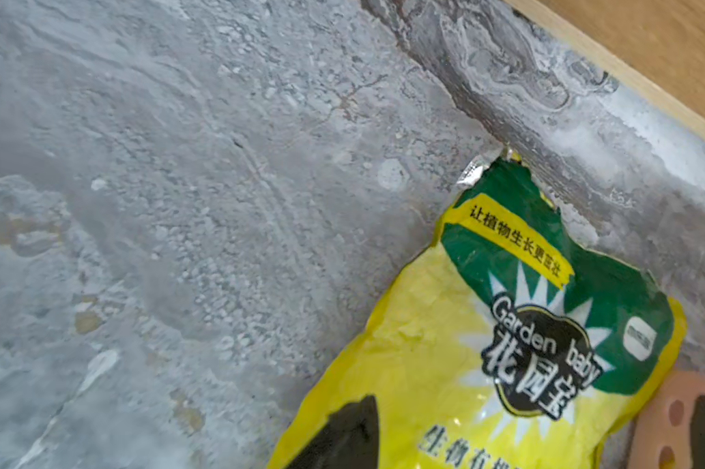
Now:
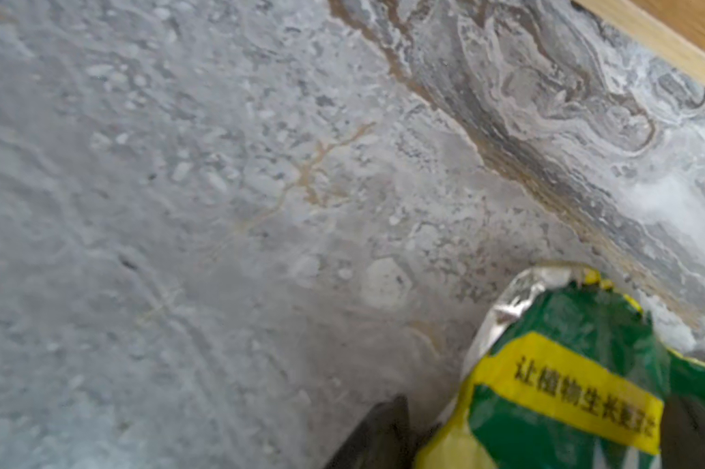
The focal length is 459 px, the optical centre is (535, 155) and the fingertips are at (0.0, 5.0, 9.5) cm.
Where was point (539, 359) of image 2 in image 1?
[485, 207]
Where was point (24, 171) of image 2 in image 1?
[181, 83]
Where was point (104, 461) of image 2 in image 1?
[219, 261]
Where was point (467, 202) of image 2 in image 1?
[444, 130]
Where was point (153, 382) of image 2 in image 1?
[250, 217]
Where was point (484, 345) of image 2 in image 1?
[457, 201]
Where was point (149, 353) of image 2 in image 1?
[247, 199]
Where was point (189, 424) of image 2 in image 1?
[270, 246]
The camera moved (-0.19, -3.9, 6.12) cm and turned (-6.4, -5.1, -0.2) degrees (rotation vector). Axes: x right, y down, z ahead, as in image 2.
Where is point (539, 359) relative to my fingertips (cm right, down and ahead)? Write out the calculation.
Match in image 1: (485, 207)
Lens distortion: small
With the camera's turn undone = (485, 207) rotated by (6.4, 5.1, 0.2) degrees = (526, 155)
Disparity in y = 155 - 359 = -204 px
Pixels from centre = 155 - 155 = 0 px
Depth = (focal length * move down - pixels from centre * move ahead) / disparity = (459 * (-3.9) - 0 * 6.12) / (-204) = (-1790.1 - 0) / (-204) = -1790.1 / (-204) = 8.8 cm
Right of the camera: about 0.1 cm
Down from the camera: about 3.7 cm
Offset = (right, down, depth) - fingertips = (0.1, 3.7, 8.8) - (0.0, 5.0, 9.5) = (0.1, -1.3, -0.7) cm
Between the fingers? maybe
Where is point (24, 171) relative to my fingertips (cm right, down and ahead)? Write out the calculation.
Match in image 1: (181, 83)
Lens distortion: small
With the camera's turn undone = (181, 83) rotated by (6.4, 5.1, 0.2) degrees = (235, 34)
Disparity in x = 235 - 24 = 211 px
Pixels from centre = 235 - 535 = -300 px
Depth = (focal length * move right - pixels from centre * move ahead) / disparity = (459 * (-0.19) - (-300) * 6.12) / 211 = (-87.21 - (-1836)) / 211 = 1748.79 / 211 = 8.3 cm
Right of the camera = (x - centre x) * depth / focal length = (24 - 535) * 8.3 / 459 = -9.2 cm
Down from the camera = (y - centre y) * depth / focal length = (171 - 155) * 8.3 / 459 = 0.3 cm
Offset = (right, down, depth) - fingertips = (-9.2, 0.3, 8.3) - (0.0, 5.0, 9.5) = (-9.2, -4.7, -1.2) cm
Between the fingers? no
